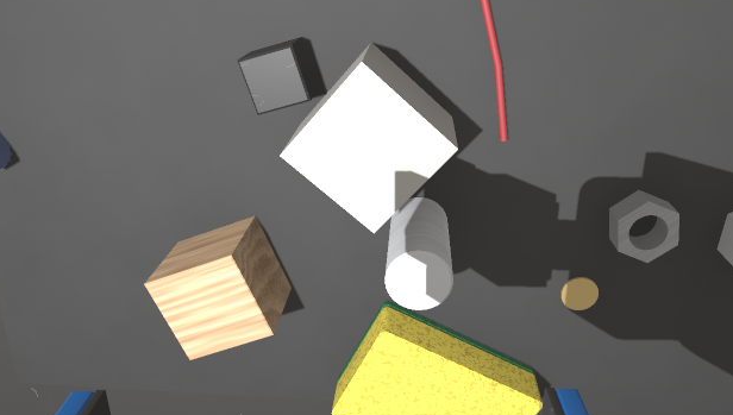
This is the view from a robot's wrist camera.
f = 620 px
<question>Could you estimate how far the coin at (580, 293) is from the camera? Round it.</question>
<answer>It's 36cm away.</answer>
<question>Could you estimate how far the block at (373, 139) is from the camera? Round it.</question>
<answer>It's 28cm away.</answer>
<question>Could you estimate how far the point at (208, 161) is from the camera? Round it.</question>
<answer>It's 35cm away.</answer>
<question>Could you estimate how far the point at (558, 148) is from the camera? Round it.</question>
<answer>It's 33cm away.</answer>
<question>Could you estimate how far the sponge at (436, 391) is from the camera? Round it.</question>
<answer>It's 36cm away.</answer>
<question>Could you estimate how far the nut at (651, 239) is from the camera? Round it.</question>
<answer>It's 34cm away.</answer>
